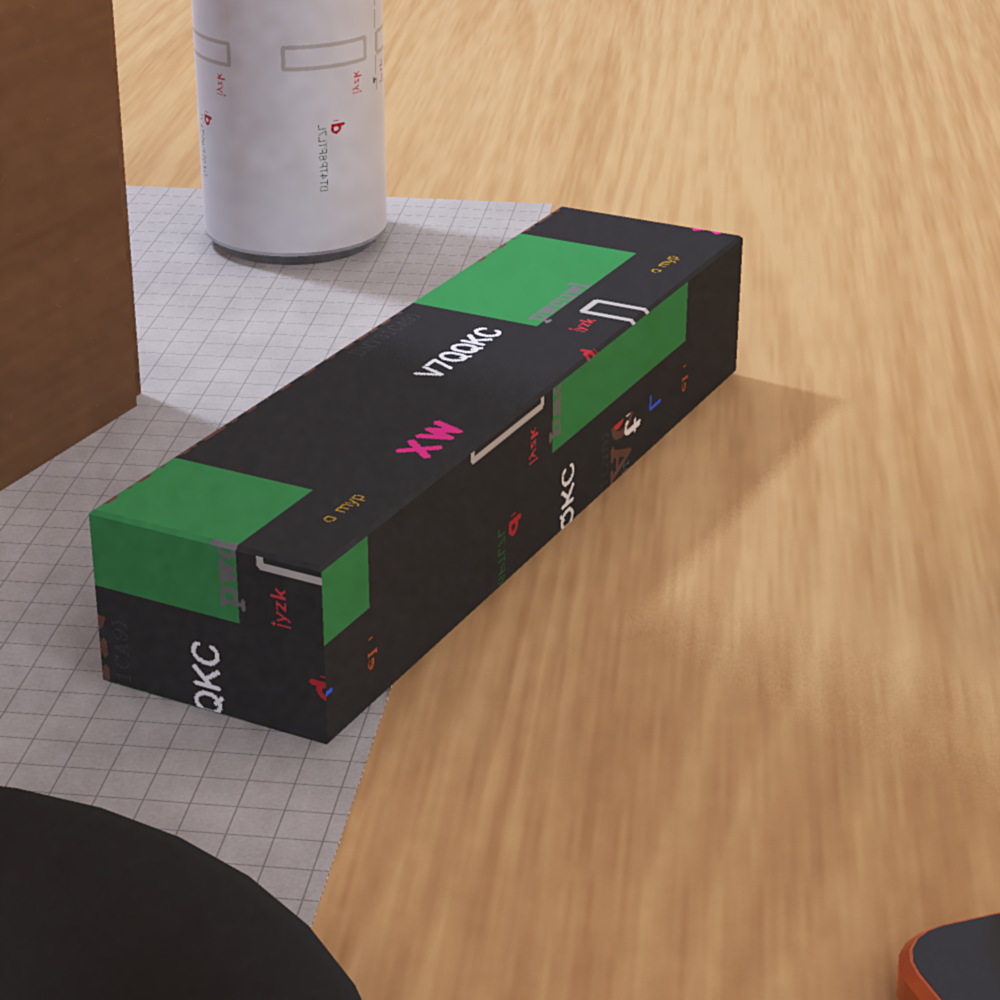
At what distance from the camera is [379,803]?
39.0cm

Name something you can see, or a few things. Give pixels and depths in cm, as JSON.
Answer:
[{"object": "box", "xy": [410, 472], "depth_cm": 42.4}]

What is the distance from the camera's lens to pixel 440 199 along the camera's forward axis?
689 millimetres

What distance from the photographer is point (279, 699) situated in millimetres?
406

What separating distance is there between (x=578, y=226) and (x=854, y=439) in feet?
0.286

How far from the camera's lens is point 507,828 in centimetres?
38.3

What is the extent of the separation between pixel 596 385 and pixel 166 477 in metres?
0.106

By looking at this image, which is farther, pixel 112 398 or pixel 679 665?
pixel 112 398

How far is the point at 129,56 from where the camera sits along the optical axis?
84.2cm

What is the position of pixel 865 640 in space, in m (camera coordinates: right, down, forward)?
(0.072, 0.028, 0.442)

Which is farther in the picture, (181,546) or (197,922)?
(181,546)

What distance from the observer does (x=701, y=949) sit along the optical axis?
35.3 centimetres

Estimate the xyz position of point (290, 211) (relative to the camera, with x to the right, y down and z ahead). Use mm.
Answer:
(-58, -81, 624)

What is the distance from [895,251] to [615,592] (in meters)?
0.228

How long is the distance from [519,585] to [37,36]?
158 millimetres

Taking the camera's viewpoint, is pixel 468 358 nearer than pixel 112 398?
Yes

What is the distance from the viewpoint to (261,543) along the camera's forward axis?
39.8cm

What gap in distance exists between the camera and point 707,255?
1.754 feet
